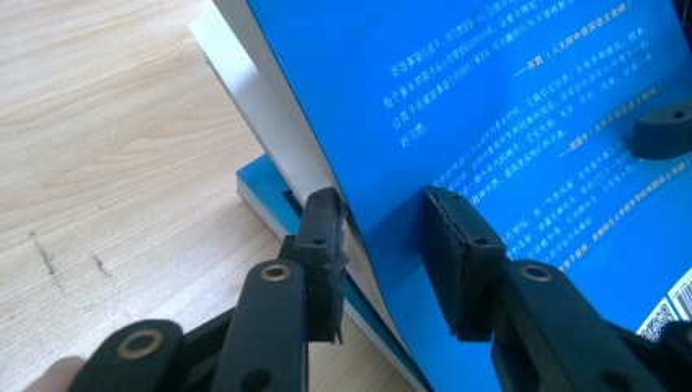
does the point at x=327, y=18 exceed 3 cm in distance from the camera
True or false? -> True
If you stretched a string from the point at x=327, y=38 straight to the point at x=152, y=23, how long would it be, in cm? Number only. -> 27.4
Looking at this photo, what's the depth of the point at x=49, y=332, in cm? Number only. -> 18.8
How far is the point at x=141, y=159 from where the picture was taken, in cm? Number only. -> 23.8
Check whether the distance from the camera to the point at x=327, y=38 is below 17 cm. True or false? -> True
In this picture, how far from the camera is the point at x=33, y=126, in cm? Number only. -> 23.0
